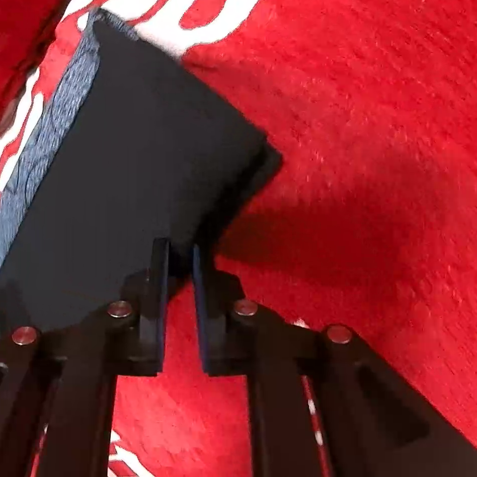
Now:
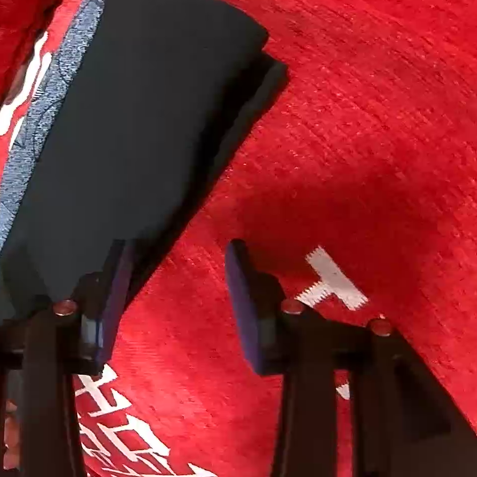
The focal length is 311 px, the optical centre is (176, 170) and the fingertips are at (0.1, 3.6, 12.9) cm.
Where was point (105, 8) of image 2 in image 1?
[99, 66]
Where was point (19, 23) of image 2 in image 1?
[11, 60]
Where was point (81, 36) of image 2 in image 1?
[74, 91]
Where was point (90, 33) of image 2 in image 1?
[84, 91]
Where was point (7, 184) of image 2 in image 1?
out of view
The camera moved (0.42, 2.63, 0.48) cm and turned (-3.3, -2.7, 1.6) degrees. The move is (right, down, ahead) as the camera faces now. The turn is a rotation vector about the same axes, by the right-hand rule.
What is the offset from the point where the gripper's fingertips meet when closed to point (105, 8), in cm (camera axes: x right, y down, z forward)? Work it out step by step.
In image 1: (99, 66)
Lens distortion: too large to triangulate
Depth by eye: about 16.7 cm
Right of the camera: about -4.3 cm
Down from the camera: about -9.8 cm
From the fingertips = (right, down, depth) - fingertips = (-4.3, -9.8, 16.7) - (0.1, 3.6, 12.9) = (-4.4, -13.4, 3.8) cm
Is that point where the fingertips would close? no
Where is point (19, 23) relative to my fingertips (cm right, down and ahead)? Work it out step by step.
In image 1: (11, 60)
Lens distortion: too large to triangulate
Depth by eye: about 24.9 cm
Right of the camera: about -15.3 cm
Down from the camera: about -14.2 cm
From the fingertips = (right, down, depth) - fingertips = (-15.3, -14.2, 24.9) - (0.1, 3.6, 12.9) = (-15.4, -17.8, 12.0) cm
Is that point where the fingertips would close? no
